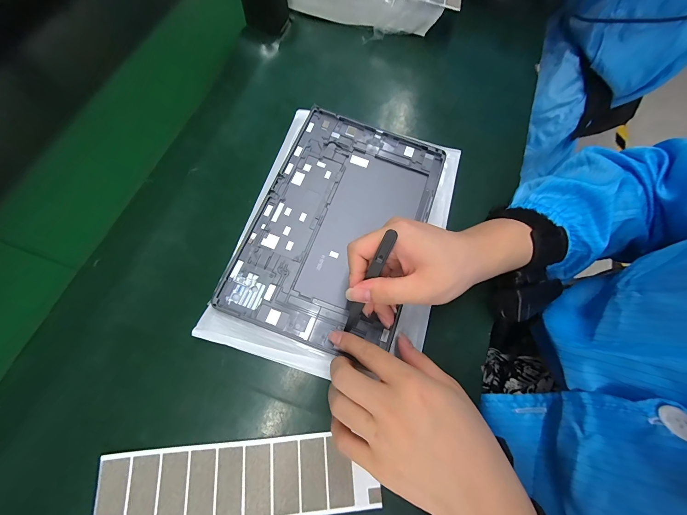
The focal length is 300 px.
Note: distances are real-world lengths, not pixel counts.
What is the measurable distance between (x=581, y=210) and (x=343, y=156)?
0.239m

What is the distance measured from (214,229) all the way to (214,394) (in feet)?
0.513

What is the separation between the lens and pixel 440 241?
230 millimetres

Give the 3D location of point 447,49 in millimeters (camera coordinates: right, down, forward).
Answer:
(153, -305, 435)

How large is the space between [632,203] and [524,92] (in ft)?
0.759

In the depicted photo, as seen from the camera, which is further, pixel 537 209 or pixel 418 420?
pixel 537 209

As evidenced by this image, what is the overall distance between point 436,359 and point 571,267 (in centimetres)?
16.1

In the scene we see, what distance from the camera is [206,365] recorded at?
26.2 centimetres

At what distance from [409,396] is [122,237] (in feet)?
0.975

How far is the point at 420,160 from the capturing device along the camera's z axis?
346 mm

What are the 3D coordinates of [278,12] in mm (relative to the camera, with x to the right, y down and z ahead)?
(-83, -314, 380)

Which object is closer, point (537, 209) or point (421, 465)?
point (421, 465)

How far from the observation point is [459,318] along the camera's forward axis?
0.293 meters

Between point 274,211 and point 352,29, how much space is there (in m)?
0.309

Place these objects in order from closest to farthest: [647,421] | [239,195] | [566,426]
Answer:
1. [647,421]
2. [566,426]
3. [239,195]

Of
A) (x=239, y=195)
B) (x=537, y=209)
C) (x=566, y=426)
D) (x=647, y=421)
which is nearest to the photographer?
(x=647, y=421)

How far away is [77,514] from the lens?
8.84 inches

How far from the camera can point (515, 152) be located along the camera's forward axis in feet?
1.210

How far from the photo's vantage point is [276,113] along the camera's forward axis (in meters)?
0.366

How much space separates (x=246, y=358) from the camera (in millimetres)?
264

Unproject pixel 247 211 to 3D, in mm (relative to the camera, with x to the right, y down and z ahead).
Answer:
(-102, -48, 313)

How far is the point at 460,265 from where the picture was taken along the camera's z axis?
22.8cm
